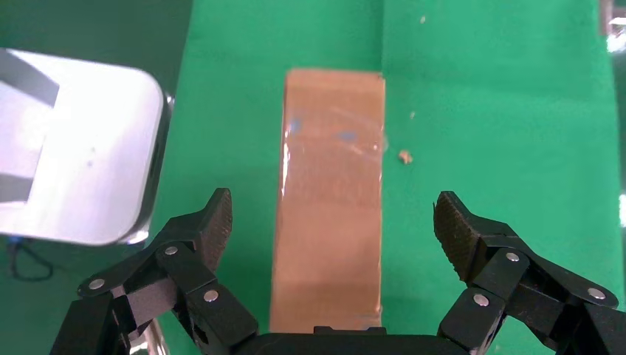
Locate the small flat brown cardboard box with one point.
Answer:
[332,207]

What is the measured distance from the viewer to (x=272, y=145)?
369mm

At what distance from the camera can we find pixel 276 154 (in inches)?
14.43

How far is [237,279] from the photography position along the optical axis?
0.344m

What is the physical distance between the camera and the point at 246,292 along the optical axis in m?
0.342

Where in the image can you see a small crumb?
(404,156)

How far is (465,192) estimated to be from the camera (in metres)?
0.368
